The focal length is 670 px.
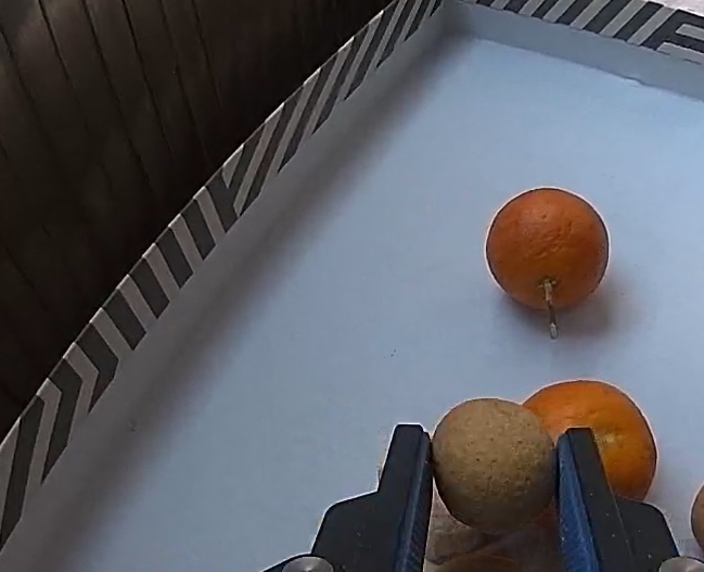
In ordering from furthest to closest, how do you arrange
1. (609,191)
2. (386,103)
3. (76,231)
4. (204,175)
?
(204,175) > (76,231) > (386,103) > (609,191)

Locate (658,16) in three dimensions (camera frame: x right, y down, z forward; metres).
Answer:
(0.111, -0.103, 0.218)

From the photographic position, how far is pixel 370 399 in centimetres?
17.1

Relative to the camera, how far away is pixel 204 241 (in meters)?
0.18

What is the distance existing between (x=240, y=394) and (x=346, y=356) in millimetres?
31

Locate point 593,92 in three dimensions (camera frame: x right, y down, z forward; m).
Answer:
(0.091, -0.075, 0.238)

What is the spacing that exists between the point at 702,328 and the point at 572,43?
0.444ft

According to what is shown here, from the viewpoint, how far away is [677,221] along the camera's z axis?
0.19 meters

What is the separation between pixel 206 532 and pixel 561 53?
21.9cm

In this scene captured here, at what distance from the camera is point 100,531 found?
15.7 centimetres

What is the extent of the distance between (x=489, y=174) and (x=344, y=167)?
4.9cm

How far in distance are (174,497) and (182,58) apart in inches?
9.67

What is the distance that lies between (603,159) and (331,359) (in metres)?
0.12

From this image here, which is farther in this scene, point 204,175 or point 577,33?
point 204,175

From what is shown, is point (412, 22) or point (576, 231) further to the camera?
point (412, 22)

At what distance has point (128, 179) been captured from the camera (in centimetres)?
32.6

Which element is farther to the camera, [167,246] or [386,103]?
[386,103]

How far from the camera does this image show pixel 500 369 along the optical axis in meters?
0.17

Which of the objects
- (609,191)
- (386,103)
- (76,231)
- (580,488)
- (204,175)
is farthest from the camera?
(204,175)

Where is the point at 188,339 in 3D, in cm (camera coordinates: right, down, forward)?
(-4.6, 1.5, 18.4)

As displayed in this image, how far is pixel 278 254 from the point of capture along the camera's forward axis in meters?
0.20

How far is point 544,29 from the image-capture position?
0.813ft

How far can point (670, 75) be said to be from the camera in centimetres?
23.0
